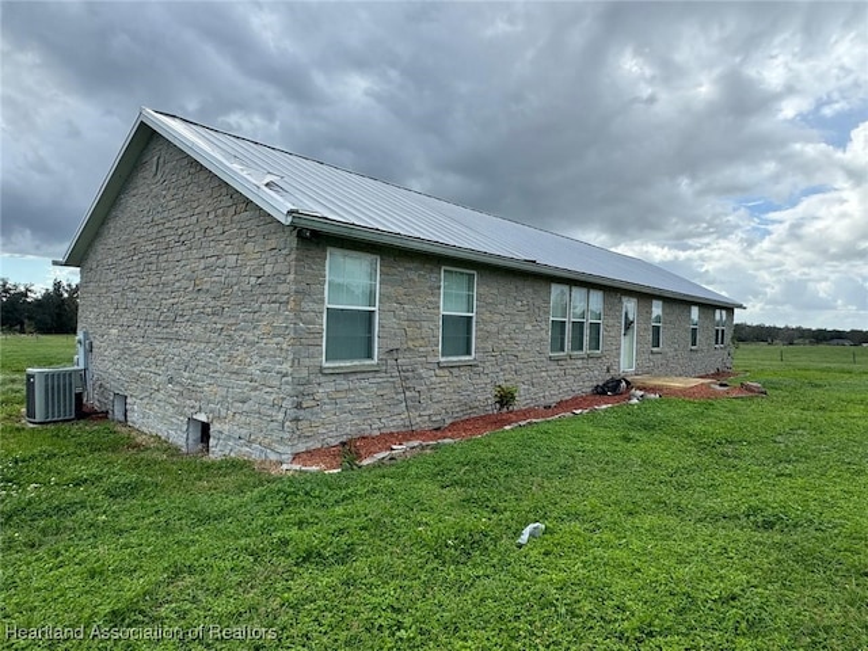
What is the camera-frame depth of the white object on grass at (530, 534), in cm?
382.6
